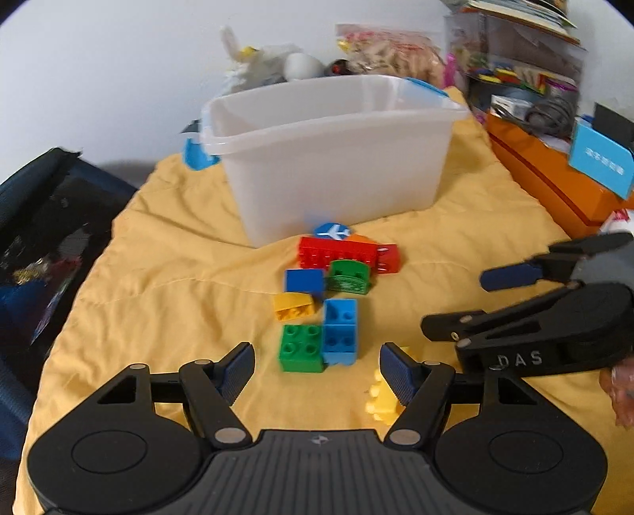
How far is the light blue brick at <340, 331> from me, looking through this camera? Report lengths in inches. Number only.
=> 8.1
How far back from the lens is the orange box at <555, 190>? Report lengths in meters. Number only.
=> 0.290
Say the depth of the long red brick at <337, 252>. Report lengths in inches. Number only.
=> 10.1
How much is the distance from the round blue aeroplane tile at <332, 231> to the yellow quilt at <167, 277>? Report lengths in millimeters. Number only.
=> 176
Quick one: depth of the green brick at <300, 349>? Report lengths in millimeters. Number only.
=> 198
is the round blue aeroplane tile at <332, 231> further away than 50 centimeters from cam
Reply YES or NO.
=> NO.
